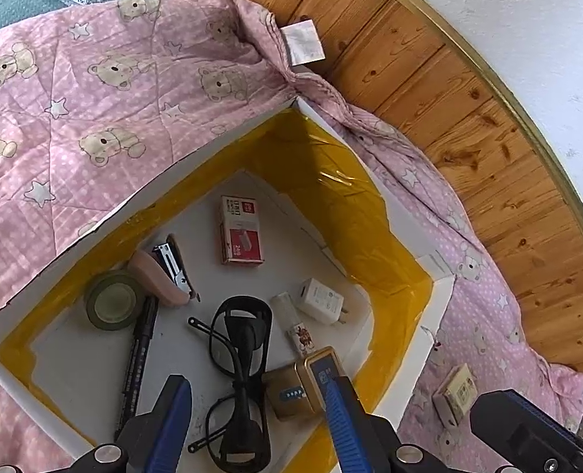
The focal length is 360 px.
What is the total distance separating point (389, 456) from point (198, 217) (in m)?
0.292

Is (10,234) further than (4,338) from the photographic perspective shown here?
Yes

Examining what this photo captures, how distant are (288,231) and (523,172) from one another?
1.175ft

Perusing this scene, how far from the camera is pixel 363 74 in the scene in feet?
1.578

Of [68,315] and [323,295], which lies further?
[323,295]

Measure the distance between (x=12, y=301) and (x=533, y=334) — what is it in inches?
30.99

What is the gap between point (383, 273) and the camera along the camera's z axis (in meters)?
0.376

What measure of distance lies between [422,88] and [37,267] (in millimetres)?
497

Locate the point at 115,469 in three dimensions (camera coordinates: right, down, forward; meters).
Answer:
(-0.039, 0.051, 0.062)

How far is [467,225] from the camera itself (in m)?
0.522

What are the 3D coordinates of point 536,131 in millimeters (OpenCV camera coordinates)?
(336, -157, 401)

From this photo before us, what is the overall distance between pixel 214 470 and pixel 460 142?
50.3 centimetres

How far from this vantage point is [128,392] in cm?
23.0

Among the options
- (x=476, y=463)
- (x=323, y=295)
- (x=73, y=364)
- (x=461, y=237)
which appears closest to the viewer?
(x=73, y=364)

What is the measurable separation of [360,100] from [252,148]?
9.77 inches

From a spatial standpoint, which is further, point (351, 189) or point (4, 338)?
point (351, 189)

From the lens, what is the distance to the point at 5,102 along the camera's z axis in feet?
0.893

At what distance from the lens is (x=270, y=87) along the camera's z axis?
487mm

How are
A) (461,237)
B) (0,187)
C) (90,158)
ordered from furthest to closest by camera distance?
(461,237), (90,158), (0,187)

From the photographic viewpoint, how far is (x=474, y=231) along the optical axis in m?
0.545

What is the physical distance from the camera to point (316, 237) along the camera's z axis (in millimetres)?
402

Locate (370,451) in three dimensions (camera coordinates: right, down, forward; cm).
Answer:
(2.0, 5.0, 7.4)

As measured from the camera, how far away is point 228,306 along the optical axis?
296 millimetres
